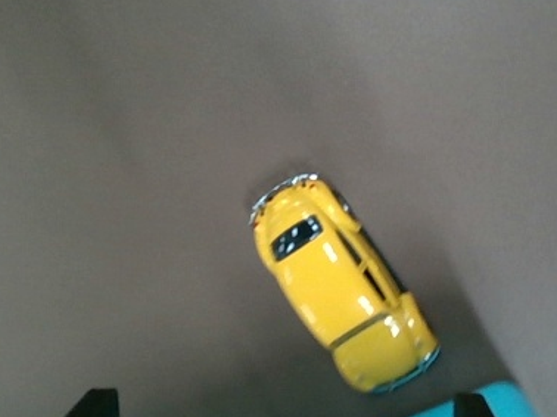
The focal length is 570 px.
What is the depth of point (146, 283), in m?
0.30
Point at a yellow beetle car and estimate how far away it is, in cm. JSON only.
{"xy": [333, 276], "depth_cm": 24.9}
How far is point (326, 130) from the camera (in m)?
0.27
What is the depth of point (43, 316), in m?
0.31
